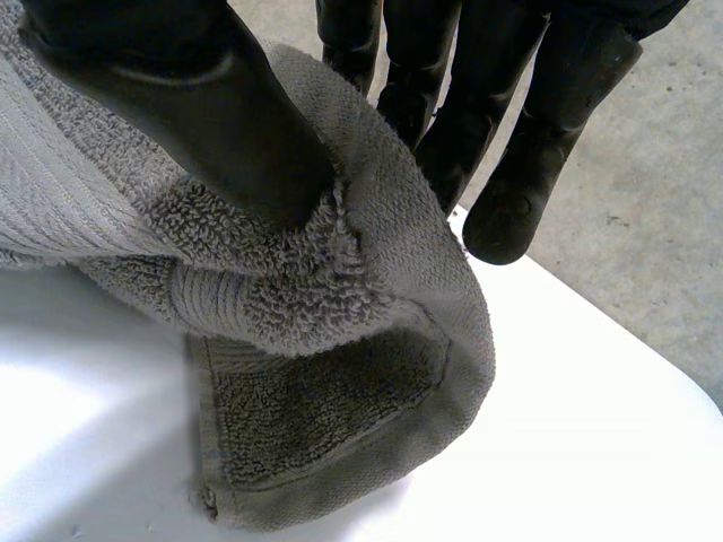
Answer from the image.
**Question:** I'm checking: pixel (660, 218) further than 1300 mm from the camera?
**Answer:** nope

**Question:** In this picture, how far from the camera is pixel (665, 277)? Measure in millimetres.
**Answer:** The depth is 577 mm.

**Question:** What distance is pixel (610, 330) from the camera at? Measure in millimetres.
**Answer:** 576 mm from the camera.

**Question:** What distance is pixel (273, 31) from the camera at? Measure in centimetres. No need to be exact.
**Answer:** Somewhere near 73 cm.

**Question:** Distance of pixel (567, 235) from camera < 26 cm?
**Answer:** nope

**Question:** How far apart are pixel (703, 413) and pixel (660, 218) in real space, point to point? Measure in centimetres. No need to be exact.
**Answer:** It comes to 24 cm.

